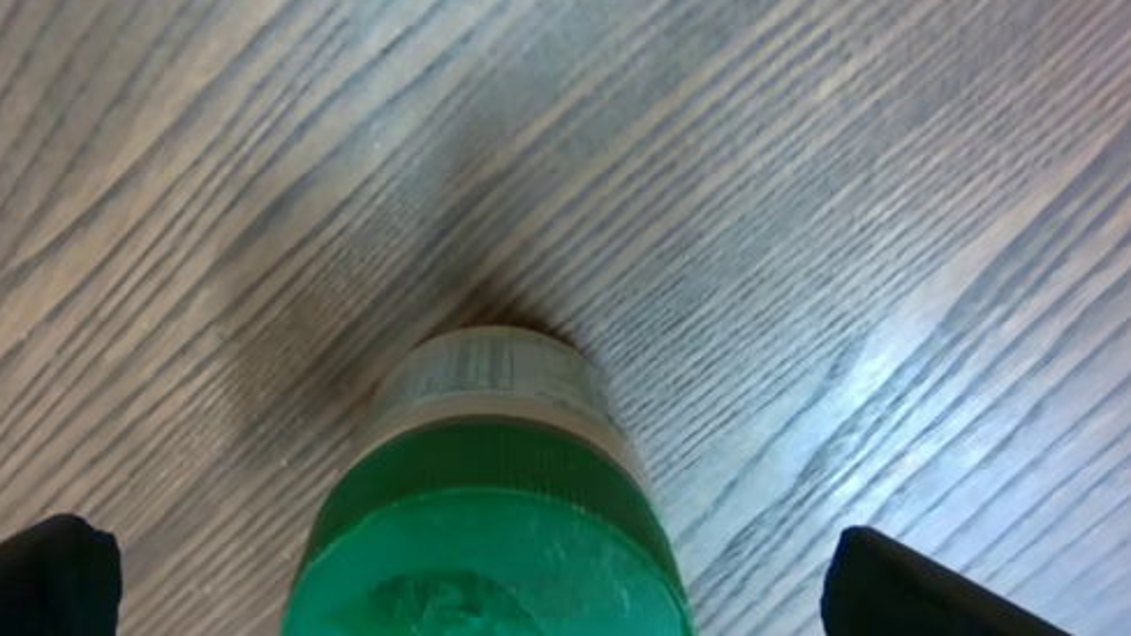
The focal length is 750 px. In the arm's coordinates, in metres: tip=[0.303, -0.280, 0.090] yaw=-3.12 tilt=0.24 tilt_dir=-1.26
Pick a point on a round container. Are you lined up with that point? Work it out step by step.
Round container: at (489, 595)
Where the gripper would land: (461, 526)
Gap right in the image ≈ 0.004 m
Gap up in the image ≈ -0.010 m
Image right, in the arm's axes = (cos(yaw), sin(yaw)) = (cos(-3.12), sin(-3.12)) = (-1.000, -0.022)
Image up, in the arm's axes = (-sin(yaw), cos(yaw)) = (0.022, -1.000)
Move = gap right * image right + gap up * image up = 0.004 * (-1.000, -0.022) + (-0.010) * (0.022, -1.000) = (-0.004, 0.010) m
Target = tip + move = (0.303, -0.280) + (-0.004, 0.010) = (0.299, -0.270) m
Distance to move = sqrt((-0.004)^2 + 0.010^2) = 0.011 m
Lined up (within 0.02 m)? 0.011 < 0.02, so yes
